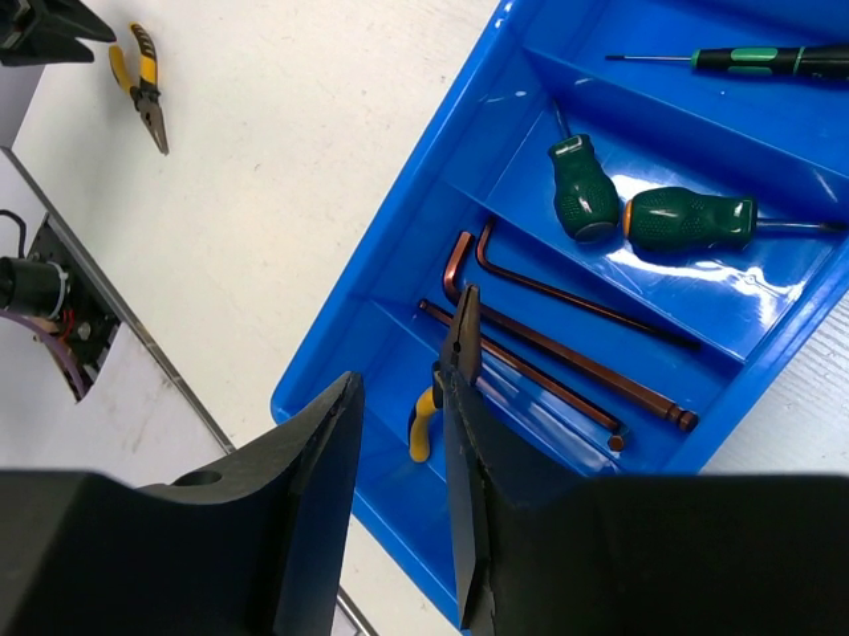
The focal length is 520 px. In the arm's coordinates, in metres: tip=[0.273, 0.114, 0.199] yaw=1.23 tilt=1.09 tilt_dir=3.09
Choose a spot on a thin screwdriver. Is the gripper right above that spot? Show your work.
Thin screwdriver: pixel (715, 60)
Where the gripper would land: (560, 389)
Error right in the picture ≈ 0.090 m
Error up in the picture ≈ 0.173 m
Picture right, in the arm's axes = (cos(yaw), sin(yaw)) = (cos(1.23), sin(1.23)) = (0.334, 0.942)
Picture up, in the arm's axes = (-sin(yaw), cos(yaw)) = (-0.942, 0.334)
Move = error right × picture right + error up × picture up = 0.090 × (0.334, 0.942) + 0.173 × (-0.942, 0.334) = (-0.133, 0.143) m
Goal = tip + move = (0.273, 0.114) + (-0.133, 0.143) = (0.140, 0.257) m
Distance to move = √((-0.133)² + 0.143²) = 0.195 m
Lined up (within 0.02 m)? 0.195 ≥ 0.02, so no
